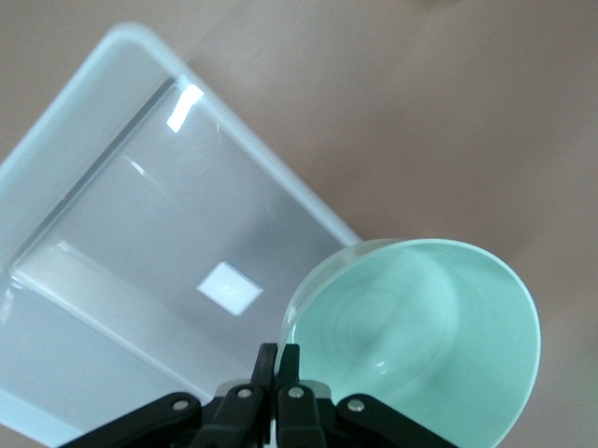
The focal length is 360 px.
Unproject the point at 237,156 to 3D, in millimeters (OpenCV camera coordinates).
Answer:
(-51, -57, 288)

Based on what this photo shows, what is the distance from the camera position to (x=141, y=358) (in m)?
0.34

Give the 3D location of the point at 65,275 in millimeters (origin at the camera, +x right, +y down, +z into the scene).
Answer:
(-201, 41, 306)

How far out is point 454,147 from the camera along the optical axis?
0.31 meters

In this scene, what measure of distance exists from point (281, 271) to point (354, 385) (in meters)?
0.13

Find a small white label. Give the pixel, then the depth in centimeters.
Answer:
(229, 288), 32.6 centimeters

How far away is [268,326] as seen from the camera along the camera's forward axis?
0.34 meters

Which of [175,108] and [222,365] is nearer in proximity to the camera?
[175,108]

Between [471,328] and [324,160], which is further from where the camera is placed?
[324,160]

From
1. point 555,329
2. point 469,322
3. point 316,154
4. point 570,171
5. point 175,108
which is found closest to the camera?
point 469,322

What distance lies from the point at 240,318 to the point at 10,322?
0.20 metres

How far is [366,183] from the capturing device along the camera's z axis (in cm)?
30.9

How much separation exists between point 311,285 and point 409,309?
7.9 cm

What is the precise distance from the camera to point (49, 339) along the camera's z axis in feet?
1.04

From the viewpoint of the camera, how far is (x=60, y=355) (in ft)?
1.06

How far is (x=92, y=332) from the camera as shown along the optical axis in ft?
1.06

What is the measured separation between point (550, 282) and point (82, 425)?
1.582 ft

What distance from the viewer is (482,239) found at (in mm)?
340
